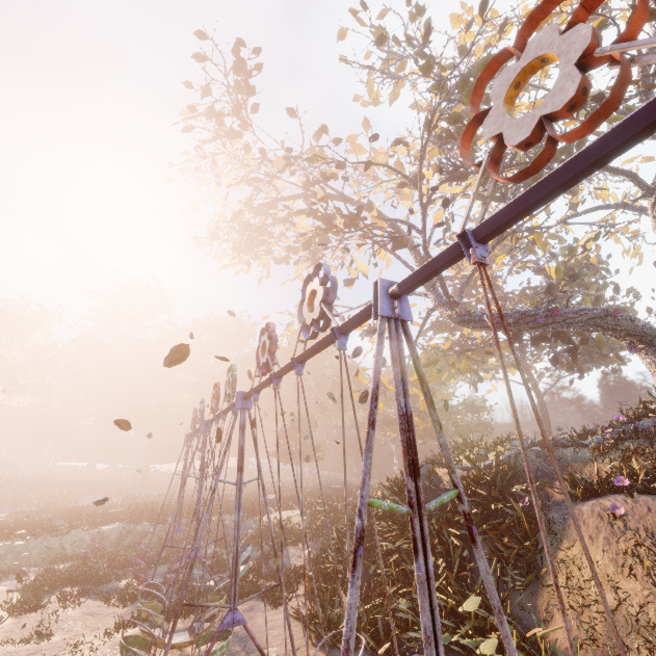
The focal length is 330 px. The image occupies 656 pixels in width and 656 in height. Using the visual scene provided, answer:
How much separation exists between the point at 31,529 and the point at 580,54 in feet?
98.0

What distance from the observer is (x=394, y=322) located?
3.33m

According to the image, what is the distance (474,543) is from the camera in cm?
284

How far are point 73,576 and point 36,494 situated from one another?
36824 mm

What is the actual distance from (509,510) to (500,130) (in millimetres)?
10551

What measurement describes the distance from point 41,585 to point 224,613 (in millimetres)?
9169

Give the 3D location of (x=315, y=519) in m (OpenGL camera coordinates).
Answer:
(-0.81, -12.62, -21.86)

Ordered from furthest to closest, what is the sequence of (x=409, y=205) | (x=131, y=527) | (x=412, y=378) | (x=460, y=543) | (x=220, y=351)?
(x=220, y=351), (x=412, y=378), (x=131, y=527), (x=409, y=205), (x=460, y=543)

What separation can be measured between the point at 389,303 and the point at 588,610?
28.8 ft

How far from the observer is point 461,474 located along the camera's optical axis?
11331 millimetres

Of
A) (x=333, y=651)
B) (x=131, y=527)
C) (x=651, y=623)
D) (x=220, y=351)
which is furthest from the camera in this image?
(x=220, y=351)

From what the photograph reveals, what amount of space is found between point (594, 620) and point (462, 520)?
3.66 meters

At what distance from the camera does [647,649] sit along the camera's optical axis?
5.82 meters

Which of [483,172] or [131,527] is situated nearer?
[483,172]

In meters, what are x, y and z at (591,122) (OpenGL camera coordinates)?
(1.51, 1.18, -1.92)

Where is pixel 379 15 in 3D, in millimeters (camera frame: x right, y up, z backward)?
(2495, 14975, -16011)

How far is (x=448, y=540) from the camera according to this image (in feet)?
31.6

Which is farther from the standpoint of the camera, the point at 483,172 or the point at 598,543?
the point at 598,543

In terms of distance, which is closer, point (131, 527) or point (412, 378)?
point (131, 527)

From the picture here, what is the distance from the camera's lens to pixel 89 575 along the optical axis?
14.5 m

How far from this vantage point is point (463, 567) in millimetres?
9399

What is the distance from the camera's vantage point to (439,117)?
1196cm

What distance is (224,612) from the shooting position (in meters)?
11.1
